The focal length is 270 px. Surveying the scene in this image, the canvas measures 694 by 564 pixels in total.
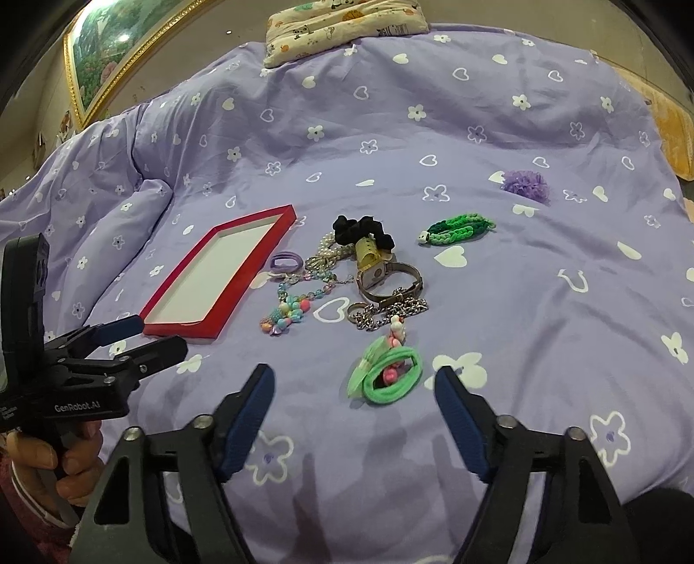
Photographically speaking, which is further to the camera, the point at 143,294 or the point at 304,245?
the point at 143,294

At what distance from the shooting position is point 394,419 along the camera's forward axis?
0.155 meters

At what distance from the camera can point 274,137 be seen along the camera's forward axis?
57.1cm

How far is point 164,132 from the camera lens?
0.598 meters

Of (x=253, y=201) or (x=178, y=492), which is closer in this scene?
(x=178, y=492)

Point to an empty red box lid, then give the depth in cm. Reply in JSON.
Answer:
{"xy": [216, 269], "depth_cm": 42.3}

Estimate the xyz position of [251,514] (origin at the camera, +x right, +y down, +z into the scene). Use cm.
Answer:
(-7.0, 15.0, 12.9)

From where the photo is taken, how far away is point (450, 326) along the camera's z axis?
20.6 centimetres

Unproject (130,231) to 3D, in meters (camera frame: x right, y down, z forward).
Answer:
(-0.700, -0.209, 0.606)

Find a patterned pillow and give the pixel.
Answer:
(342, 24)

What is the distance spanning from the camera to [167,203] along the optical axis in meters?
0.731

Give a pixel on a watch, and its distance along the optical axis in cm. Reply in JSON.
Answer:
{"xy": [387, 277], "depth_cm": 28.2}

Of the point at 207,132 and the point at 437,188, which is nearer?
the point at 437,188

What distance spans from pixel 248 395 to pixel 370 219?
236mm

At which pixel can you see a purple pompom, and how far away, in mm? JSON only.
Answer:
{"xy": [525, 185], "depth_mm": 312}

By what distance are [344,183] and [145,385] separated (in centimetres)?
46.6

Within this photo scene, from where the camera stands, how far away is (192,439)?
0.063 m

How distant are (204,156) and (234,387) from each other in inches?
29.18

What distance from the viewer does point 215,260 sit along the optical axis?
0.454 metres

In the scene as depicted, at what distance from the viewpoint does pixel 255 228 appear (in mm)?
500

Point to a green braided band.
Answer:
(457,228)

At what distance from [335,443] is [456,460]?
7.7cm
